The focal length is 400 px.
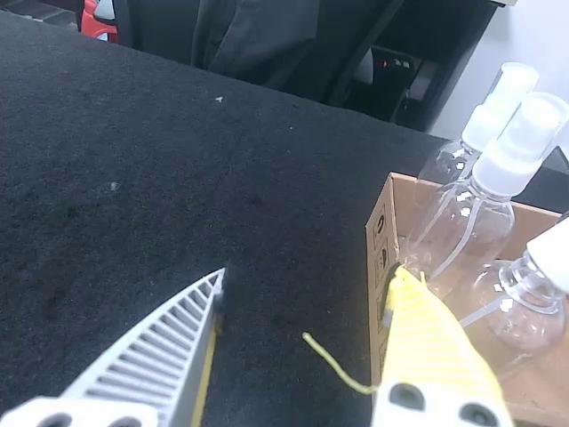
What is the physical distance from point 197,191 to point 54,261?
4.26 inches

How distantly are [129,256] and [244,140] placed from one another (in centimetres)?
16.0

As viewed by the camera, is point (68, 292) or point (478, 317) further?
point (68, 292)

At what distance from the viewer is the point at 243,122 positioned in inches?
15.37

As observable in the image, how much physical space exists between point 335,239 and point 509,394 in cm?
13.9

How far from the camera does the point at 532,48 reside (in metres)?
1.487

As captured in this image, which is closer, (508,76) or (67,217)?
(508,76)

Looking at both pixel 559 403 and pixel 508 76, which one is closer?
pixel 508 76

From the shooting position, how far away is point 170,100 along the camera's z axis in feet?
1.303

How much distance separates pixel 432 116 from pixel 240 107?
5.169 ft

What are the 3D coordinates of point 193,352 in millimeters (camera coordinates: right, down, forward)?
(-19, 33, 92)

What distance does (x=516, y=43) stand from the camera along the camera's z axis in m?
1.531

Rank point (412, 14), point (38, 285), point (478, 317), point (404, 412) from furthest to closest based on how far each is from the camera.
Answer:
point (412, 14), point (38, 285), point (478, 317), point (404, 412)

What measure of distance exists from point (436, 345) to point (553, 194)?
1.261ft

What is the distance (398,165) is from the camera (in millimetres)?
384

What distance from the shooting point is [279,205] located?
31.4 centimetres

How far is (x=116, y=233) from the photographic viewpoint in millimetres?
267

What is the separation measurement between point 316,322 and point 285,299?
0.023 m

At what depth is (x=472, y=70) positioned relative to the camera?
1.702 metres

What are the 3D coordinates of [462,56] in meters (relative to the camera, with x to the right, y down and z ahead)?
(0.731, -0.594, 1.584)

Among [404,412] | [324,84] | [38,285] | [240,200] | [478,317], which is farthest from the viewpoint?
[324,84]

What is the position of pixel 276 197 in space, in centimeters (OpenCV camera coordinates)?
(0.1, -0.9, 31.9)

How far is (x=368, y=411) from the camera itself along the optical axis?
0.692 ft
